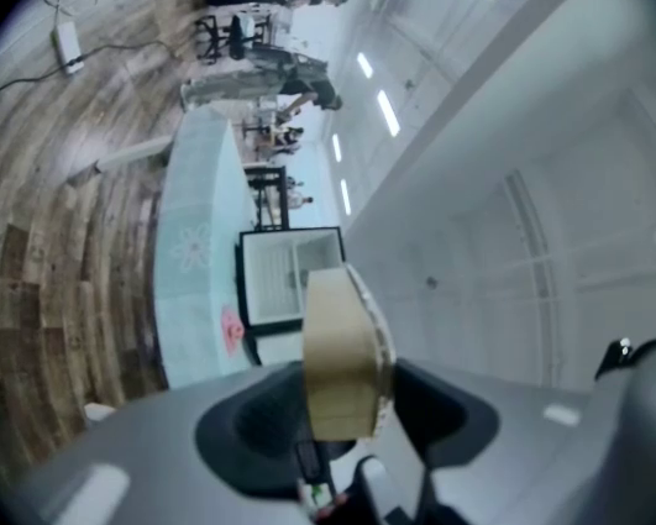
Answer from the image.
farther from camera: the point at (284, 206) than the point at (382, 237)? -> No
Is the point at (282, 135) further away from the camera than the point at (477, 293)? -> Yes
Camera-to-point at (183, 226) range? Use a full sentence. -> The camera depth at the point at (183, 226) is 0.5 m.
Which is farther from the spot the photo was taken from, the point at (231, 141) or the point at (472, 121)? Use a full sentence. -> In terms of distance to the camera, between the point at (231, 141) and the point at (472, 121) the larger belongs to the point at (472, 121).
